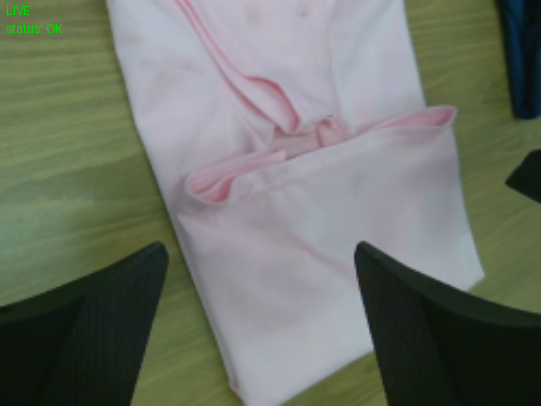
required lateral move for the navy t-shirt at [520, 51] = Right
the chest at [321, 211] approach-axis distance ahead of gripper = 3.5 inches
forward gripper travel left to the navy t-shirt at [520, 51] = 11.0 inches
